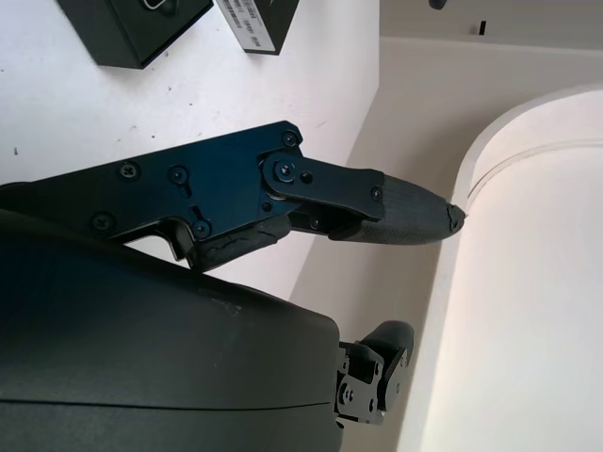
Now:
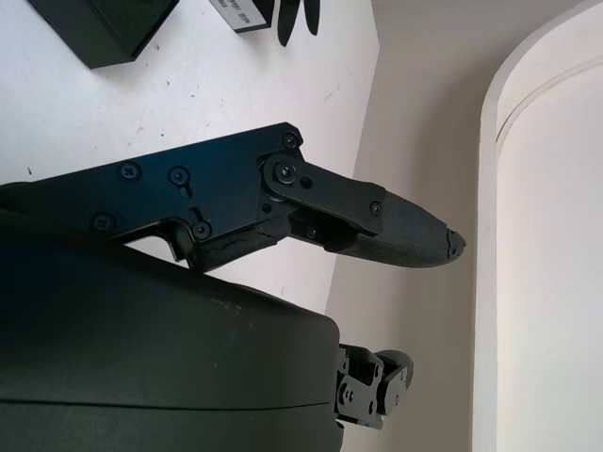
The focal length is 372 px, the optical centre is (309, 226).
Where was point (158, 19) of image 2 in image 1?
[174, 34]
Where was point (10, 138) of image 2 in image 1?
[5, 118]
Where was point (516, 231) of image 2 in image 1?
[471, 284]
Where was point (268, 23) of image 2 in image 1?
[276, 51]
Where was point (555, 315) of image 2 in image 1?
[491, 371]
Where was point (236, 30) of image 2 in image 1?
[245, 50]
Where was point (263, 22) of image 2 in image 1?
[272, 49]
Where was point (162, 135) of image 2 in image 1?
[153, 136]
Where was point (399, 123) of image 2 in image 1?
[383, 161]
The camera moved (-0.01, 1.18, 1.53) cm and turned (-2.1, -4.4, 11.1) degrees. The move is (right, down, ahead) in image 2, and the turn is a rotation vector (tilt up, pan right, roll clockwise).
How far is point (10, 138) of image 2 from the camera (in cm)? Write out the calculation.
Same point in image 1: (5, 118)
Lens distortion: small
Without the rotation = (5, 118) rotated by (2.1, 4.4, -11.1) degrees = (32, 165)
Parallax in y = 165 - 138 = 27 px
Pixels from centre = 165 - 226 = -61 px
Depth = (focal length * move down - pixels from centre * move ahead) / parallax = (372 * 1.18 - (-61) * 1.53) / 27 = (438.96 - (-93.33)) / 27 = 532.29 / 27 = 19.7 cm
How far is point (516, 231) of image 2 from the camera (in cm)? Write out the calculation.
Same point in image 1: (471, 284)
Lens distortion: small
Without the rotation = (471, 284) rotated by (2.1, 4.4, -11.1) degrees = (513, 236)
Parallax in y = 236 - 231 = 5 px, too small to triangulate
Estimated depth: about 72.3 cm
